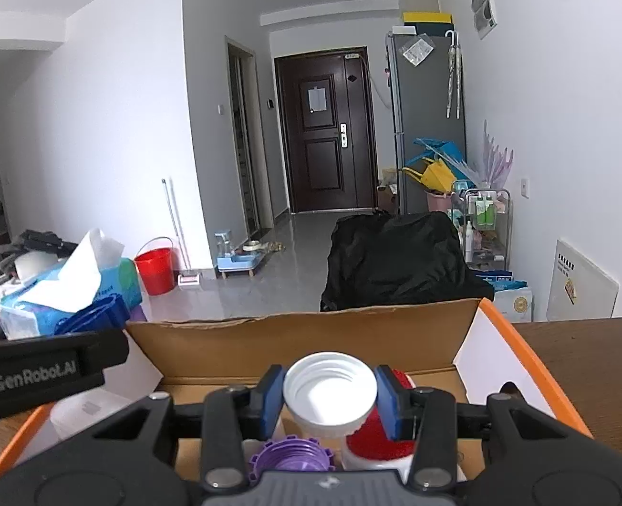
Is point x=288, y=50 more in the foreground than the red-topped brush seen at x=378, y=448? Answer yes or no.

no

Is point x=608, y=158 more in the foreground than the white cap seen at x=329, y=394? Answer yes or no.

no

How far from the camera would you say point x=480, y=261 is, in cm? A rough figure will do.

169 cm

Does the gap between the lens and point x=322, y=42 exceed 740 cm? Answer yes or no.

no

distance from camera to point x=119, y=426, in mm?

70 mm

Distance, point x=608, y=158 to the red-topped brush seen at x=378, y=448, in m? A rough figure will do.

1.05 m

